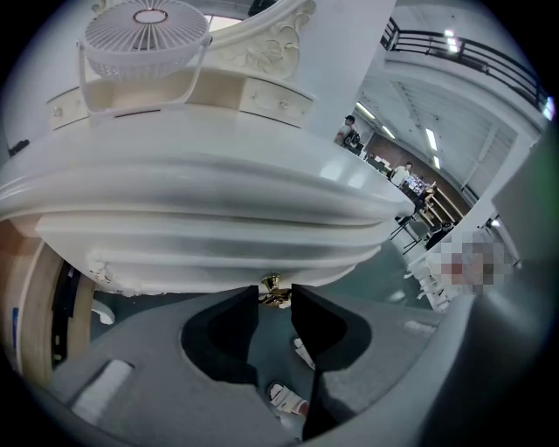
The point at (182, 230) is how far from the camera, in centimeters?
Answer:
6.7 cm
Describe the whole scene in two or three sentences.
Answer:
A gripper with dark fingertips is in front of a white, ornately carved dresser, with a gold-coloured knob between its fingers. A white fan stands on top of the dresser, and an open drawer is visible at the left. Behind it is a large indoor space with people, ceiling lights and an upper-level railing, and someone's sandalled feet show on the floor below.
what is distance of the small brass knob seen at (274, 285) to the camera
Measure in centimeters.
Answer:
10.2 cm
How far is it from the point at (202, 234) over to the small brass knob seen at (274, 285), in centimeters?
Answer:
6.9 cm
What's the depth of the point at (202, 234) in this frame, in centimeters?
Answer:
7.1 cm
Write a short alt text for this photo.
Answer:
Gripper at a white dresser's gold knob
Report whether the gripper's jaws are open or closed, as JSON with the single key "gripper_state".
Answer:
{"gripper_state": "open"}
